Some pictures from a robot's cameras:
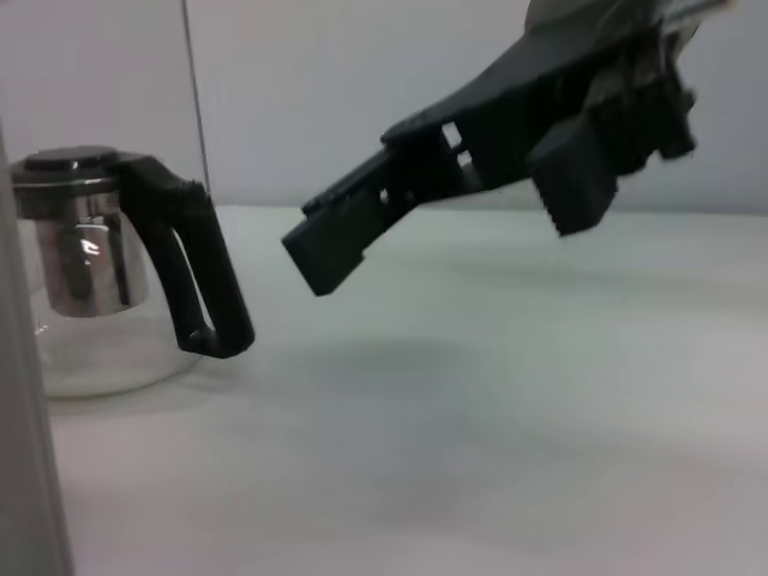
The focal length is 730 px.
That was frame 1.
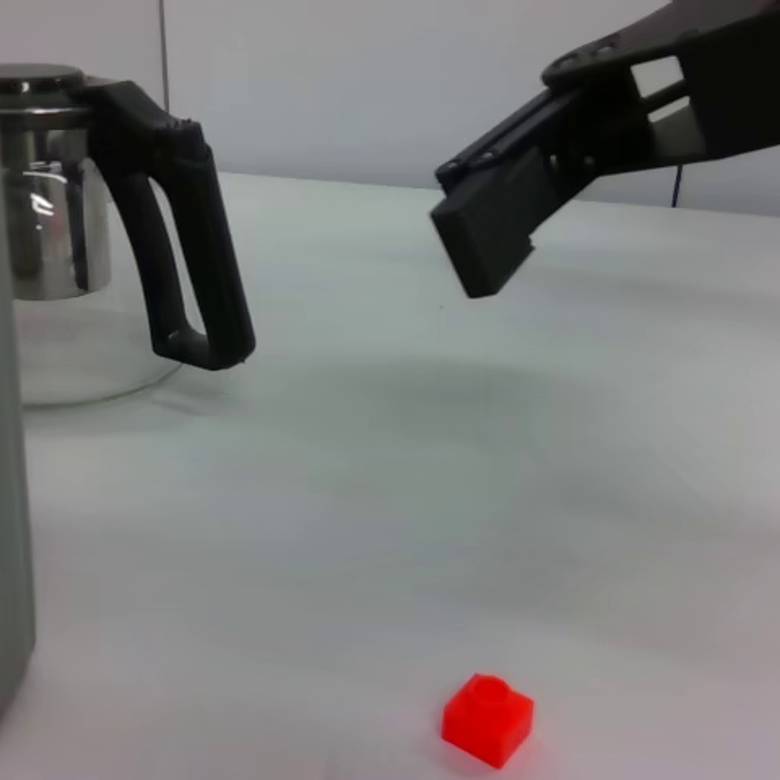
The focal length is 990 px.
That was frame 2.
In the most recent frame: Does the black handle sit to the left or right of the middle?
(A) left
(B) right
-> A
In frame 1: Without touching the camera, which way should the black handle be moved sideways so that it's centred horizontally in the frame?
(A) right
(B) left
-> A
